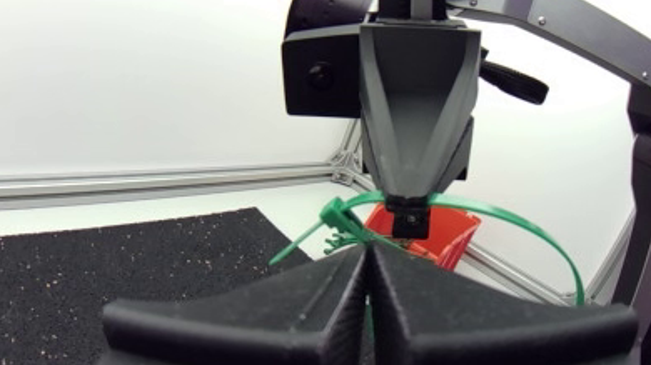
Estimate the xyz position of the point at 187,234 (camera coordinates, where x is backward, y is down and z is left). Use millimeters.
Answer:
(-563, 83, 216)

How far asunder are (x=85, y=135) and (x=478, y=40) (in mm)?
606

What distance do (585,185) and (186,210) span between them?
2.560ft

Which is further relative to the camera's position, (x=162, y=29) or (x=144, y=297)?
(x=162, y=29)

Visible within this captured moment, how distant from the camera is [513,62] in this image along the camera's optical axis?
72.8cm

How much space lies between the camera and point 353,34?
0.591 ft

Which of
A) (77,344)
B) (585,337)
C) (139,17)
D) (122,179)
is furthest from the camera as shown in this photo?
(122,179)

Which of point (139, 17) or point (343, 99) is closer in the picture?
point (343, 99)

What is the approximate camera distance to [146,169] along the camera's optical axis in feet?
2.104

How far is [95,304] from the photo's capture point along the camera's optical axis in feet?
1.205

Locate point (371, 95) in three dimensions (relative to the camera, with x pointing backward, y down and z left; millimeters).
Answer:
(-124, -29, -15)

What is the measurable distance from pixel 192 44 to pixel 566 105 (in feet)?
2.426

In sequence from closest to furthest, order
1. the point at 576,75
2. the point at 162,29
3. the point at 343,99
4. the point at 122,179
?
the point at 343,99
the point at 162,29
the point at 122,179
the point at 576,75

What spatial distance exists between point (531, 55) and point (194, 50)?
683 mm

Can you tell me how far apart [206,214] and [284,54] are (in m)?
0.520

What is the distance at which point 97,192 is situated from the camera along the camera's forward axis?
1.807ft

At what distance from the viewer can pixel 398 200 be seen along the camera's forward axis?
95 mm

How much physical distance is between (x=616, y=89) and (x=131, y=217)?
934 mm

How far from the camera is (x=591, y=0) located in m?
0.587

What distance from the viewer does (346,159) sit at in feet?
3.303

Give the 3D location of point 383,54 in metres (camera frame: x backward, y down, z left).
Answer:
(-0.140, -0.050, -0.022)

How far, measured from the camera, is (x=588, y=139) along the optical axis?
0.636 meters
